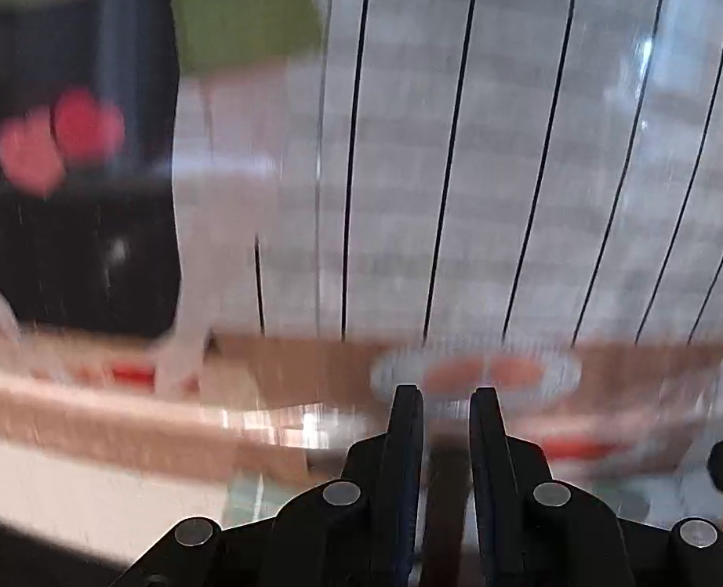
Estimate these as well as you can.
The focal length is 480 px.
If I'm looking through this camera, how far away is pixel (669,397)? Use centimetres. 25.0 cm
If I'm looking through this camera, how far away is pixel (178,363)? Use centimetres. 24.8 cm
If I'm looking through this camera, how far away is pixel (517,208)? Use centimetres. 19.6 cm
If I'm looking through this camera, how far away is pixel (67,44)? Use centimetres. 16.2 cm
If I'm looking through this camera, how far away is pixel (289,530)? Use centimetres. 7.2 cm
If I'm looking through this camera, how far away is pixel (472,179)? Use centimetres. 19.1 cm
